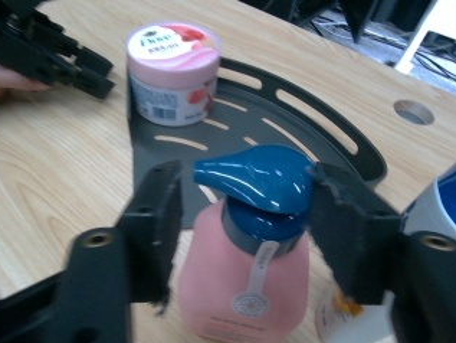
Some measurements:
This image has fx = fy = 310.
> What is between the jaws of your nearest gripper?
A pump bottle
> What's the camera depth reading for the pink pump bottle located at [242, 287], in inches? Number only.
5.5
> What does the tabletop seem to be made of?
Light wood or wood-look laminate
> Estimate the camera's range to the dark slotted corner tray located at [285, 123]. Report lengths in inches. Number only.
14.1
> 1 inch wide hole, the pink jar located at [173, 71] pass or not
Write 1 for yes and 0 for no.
0
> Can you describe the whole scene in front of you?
My gripper's black jaws are on either side of a pink bottle with a blue pump top, over a light wood-grain table. Behind it is a dark slotted corner tray with a pink and white jar on it, and a white and blue container is partly visible at the right edge. Another black gripper-like device, with a hand beside it, is at the upper left, and some cables can be seen beyond the table.
